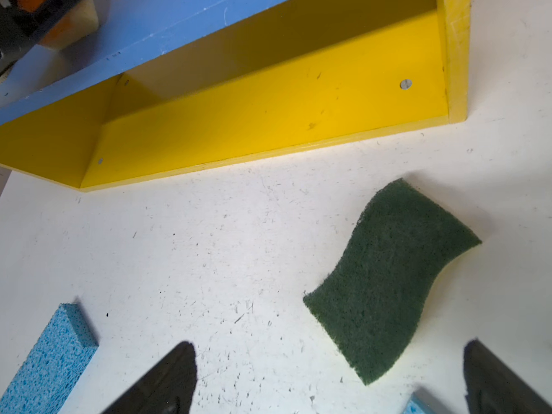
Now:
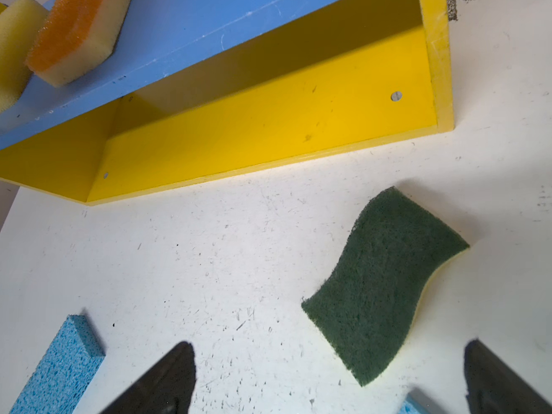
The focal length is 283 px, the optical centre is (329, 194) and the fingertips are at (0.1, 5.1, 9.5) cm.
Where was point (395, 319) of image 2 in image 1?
[402, 317]
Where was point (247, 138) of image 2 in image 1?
[248, 126]
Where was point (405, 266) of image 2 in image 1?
[413, 261]
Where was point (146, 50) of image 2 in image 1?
[142, 24]
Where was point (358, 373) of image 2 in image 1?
[361, 371]
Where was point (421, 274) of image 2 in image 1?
[430, 270]
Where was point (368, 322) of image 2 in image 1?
[373, 319]
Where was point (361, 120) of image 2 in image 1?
[368, 108]
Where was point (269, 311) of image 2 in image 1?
[268, 304]
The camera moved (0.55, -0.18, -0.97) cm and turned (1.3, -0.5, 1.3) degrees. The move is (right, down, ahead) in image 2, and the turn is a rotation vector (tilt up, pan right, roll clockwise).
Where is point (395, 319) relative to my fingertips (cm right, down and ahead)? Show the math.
Match in image 1: (402, 317)
Lens distortion: small
Without the rotation = (402, 317) rotated by (-1.3, 0.5, -1.3) degrees = (408, 323)
Shift in x = 408 - 395 = 13 px
Pixels from centre = 408 - 329 = 79 px
Depth = (focal length · move right - pixels from centre · move ahead) / shift = (283 · 0.55 - 79 · (-0.97)) / 13 = (155.65 - (-76.63)) / 13 = 232.28 / 13 = 17.9 cm
Right of the camera ≈ 4.2 cm
Down from the camera ≈ 7.4 cm
From the fingertips = (right, down, depth) - fingertips = (4.2, 7.4, 17.9) - (0.1, 5.1, 9.5) = (4.1, 2.3, 8.4) cm
Between the fingers? no
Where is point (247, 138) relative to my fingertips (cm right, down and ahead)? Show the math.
Match in image 1: (248, 126)
Lens distortion: small
Without the rotation = (248, 126) rotated by (-1.3, 0.5, -1.3) degrees = (250, 135)
Shift in x = 250 - 247 = 3 px, too small to triangulate
Estimated depth ≈ 31.3 cm
Right of the camera ≈ -9.0 cm
Down from the camera ≈ -5.8 cm
From the fingertips = (right, down, depth) - fingertips = (-9.0, -5.8, 31.3) - (0.1, 5.1, 9.5) = (-9.1, -10.9, 21.8) cm
Between the fingers? no
